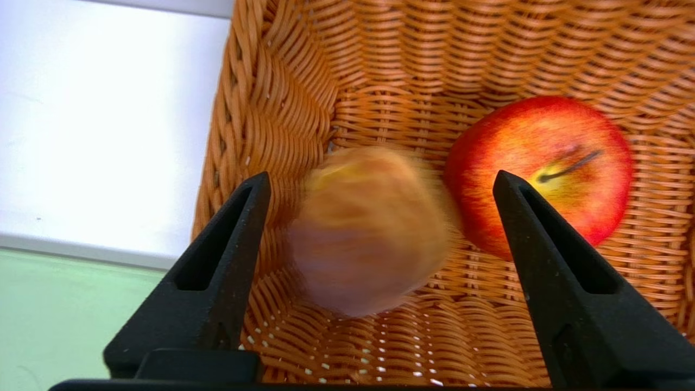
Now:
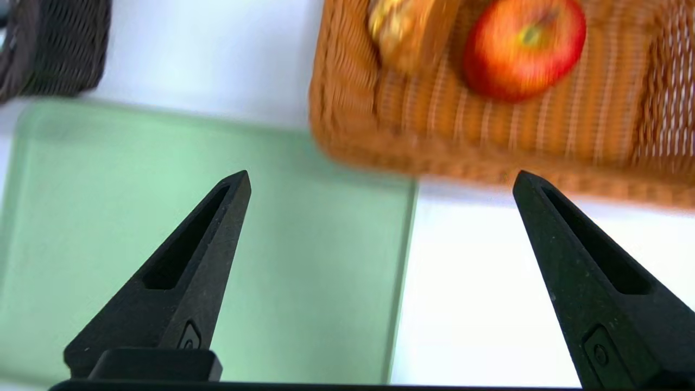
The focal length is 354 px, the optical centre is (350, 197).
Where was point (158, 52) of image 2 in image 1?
out of view
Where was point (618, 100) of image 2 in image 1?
[653, 233]
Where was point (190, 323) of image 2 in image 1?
on the gripper
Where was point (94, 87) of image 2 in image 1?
out of view
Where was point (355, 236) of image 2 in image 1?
out of view
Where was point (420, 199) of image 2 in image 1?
hidden
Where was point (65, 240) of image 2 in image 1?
out of view
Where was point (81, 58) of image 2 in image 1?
out of view
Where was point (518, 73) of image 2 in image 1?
hidden
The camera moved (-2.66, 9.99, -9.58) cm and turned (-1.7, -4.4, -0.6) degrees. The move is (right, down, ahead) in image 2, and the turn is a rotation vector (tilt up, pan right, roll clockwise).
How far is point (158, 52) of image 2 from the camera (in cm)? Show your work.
In image 1: out of view, so can't triangulate
Estimated depth ≈ 34.2 cm
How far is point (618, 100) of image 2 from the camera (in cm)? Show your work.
In image 1: (653, 233)
Lens distortion: small
With the camera's turn undone = (653, 233) rotated by (1.7, 4.4, 0.6) degrees = (702, 228)
Parallax in y = 228 − 100 = 128 px
Pixels from centre = 228 − 197 = 31 px
Depth = (focal length × move down − pixels from centre × move ahead) / parallax = (354 × 9.99 − 31 × (-9.58)) / 128 = (3536.46 − (-296.98)) / 128 = 3833.44 / 128 = 29.9 cm
